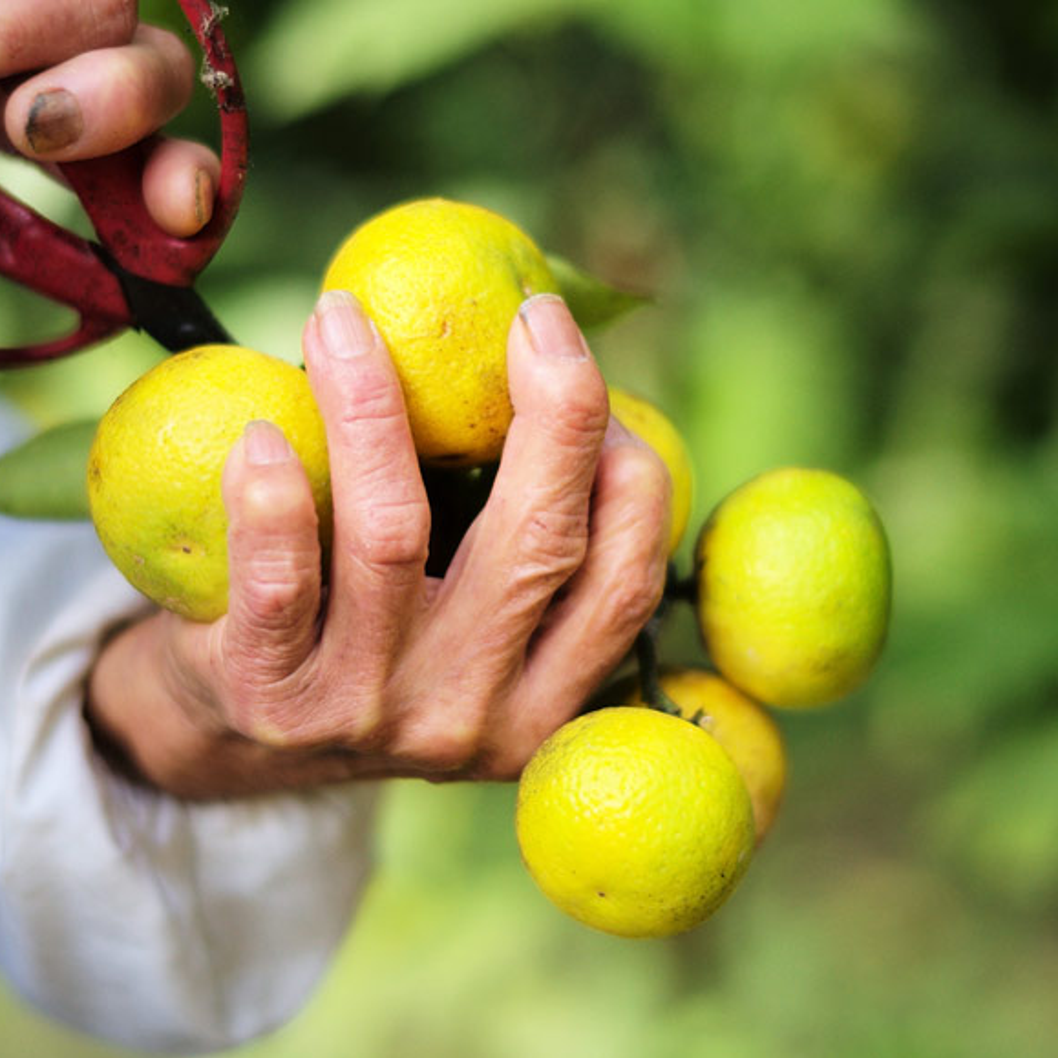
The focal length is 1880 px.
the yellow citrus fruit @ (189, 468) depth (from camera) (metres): 0.379
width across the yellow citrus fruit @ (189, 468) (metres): 0.054
